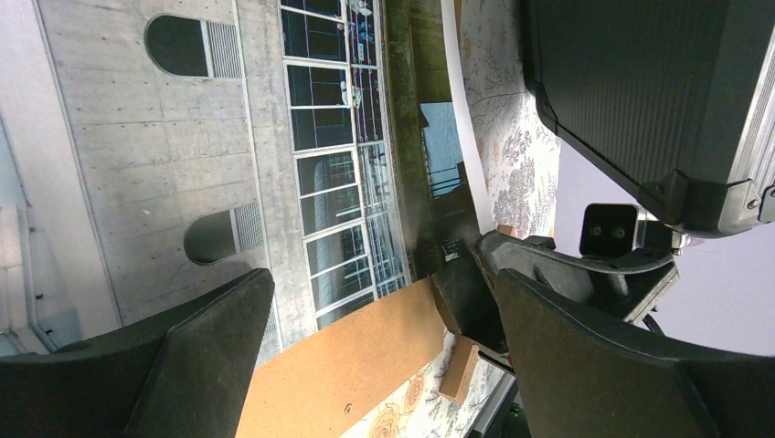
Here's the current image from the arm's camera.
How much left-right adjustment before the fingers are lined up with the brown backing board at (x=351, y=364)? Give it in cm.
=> 1.8 centimeters to the left.
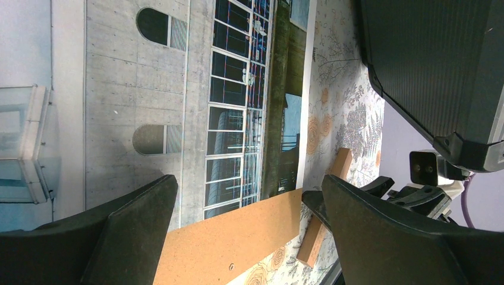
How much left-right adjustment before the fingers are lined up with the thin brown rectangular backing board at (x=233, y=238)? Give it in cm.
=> 1.3 centimeters to the left.
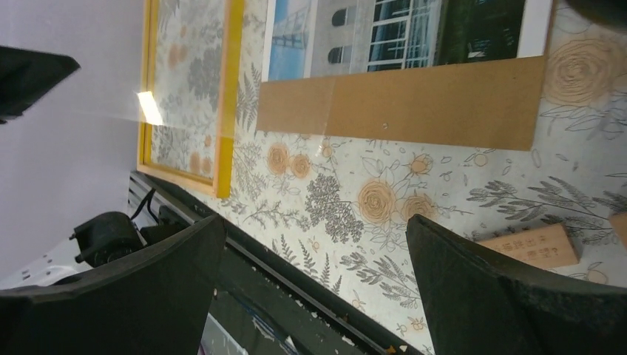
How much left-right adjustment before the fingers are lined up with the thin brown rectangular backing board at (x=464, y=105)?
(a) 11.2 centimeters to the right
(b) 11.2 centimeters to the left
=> a
